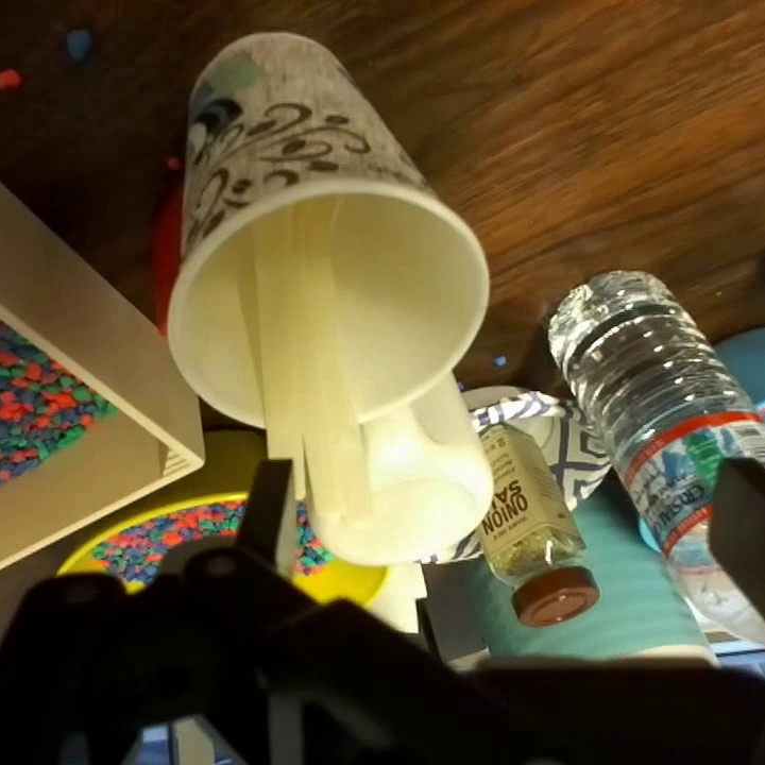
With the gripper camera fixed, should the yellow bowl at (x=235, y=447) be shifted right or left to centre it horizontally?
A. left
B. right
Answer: B
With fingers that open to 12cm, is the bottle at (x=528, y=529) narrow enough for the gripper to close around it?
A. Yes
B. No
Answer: A
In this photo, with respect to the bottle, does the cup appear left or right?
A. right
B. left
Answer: B
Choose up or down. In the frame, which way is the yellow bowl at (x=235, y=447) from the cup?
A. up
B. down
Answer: B
